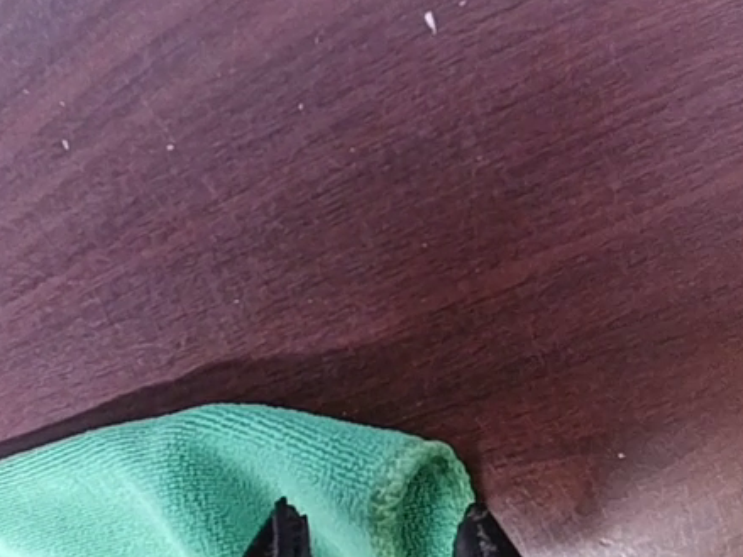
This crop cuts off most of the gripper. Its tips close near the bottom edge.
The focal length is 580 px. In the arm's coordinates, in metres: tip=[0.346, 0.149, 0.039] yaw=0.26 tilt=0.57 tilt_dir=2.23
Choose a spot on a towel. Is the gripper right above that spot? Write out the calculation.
Towel: at (112, 530)
Going straight down, the gripper lands at: (391, 512)
Offset right in the image: about -0.078 m
Offset up in the image: about -0.023 m
Image right, in the arm's axes = (cos(yaw), sin(yaw)) = (cos(0.26), sin(0.26)) = (0.966, 0.257)
Image up, in the arm's axes = (-sin(yaw), cos(yaw)) = (-0.257, 0.966)
Move = offset right * image right + offset up * image up = -0.078 * (0.966, 0.257) + (-0.023) * (-0.257, 0.966) = (-0.069, -0.042) m
Target = tip + move = (0.346, 0.149) + (-0.069, -0.042) = (0.277, 0.107) m
Length of the move = sqrt((-0.069)^2 + (-0.042)^2) = 0.081 m
Lined up (within 0.02 m)? 0.081 >= 0.02, so no
